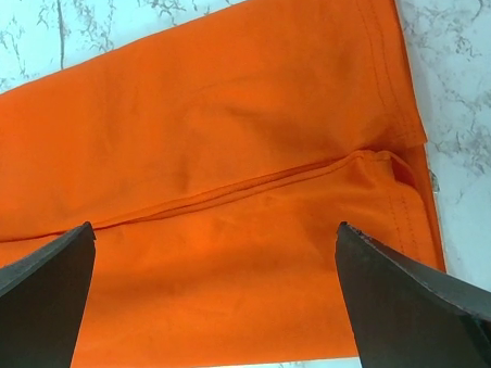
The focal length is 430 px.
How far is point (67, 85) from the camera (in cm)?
29.9
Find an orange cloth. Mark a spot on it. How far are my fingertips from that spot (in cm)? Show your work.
Where the fingertips would meet: pixel (214, 237), depth ≈ 14.9 cm
Orange cloth: pixel (215, 144), depth ≈ 26.2 cm
Forward = object depth - fingertip depth = 26.2 - 14.9 = 11.3 cm
Right of the fingertips ≈ 0.0 cm
Down from the fingertips ≈ -4.1 cm
Straight-line distance = √(forward² + right² + down²) = √(11.3² + 0.0² + (-4.1)²) = 12.0 cm
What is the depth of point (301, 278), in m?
0.24
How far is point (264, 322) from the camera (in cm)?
25.0
